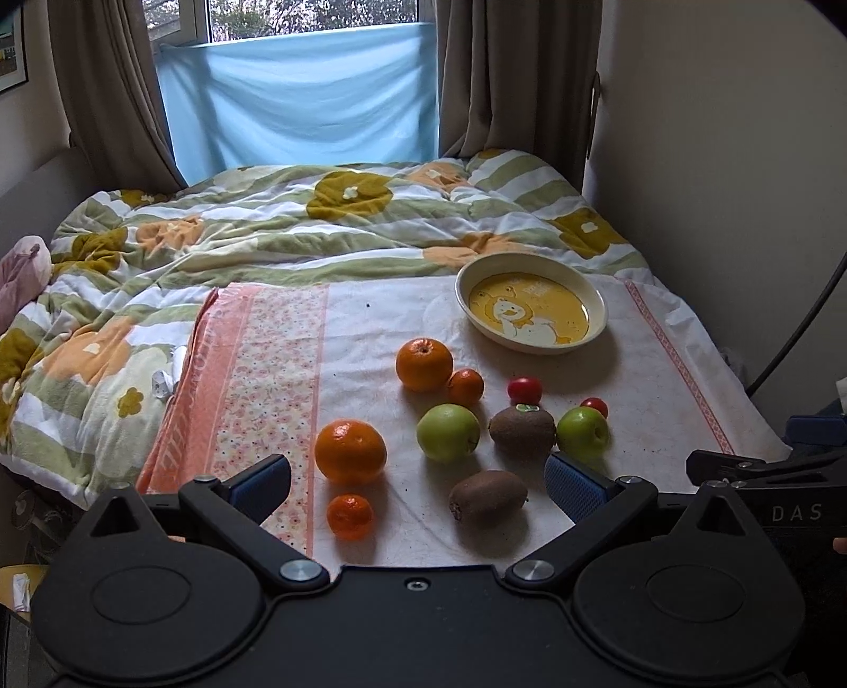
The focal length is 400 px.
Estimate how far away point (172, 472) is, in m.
0.314
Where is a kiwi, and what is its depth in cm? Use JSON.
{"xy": [522, 431], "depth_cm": 34.2}
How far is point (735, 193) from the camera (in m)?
0.692
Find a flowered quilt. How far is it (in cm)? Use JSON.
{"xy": [136, 261], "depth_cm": 90.8}
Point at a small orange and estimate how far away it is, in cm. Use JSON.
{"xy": [351, 452], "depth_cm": 31.3}
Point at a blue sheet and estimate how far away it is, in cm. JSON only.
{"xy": [339, 96], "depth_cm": 130.9}
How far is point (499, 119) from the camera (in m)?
1.167
